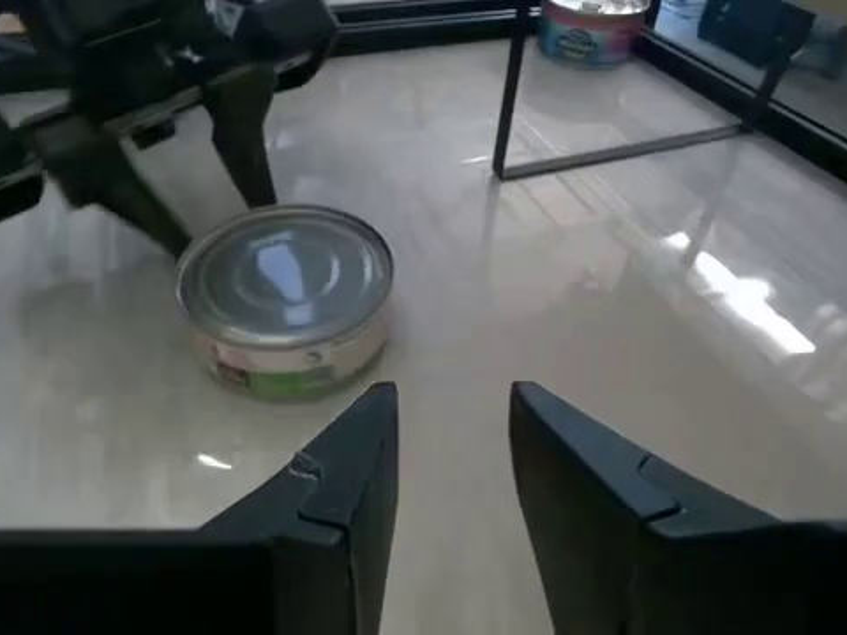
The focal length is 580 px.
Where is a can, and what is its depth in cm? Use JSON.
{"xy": [286, 274], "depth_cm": 23.5}
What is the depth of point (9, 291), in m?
0.268
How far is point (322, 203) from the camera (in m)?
0.332
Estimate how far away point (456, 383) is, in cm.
24.0
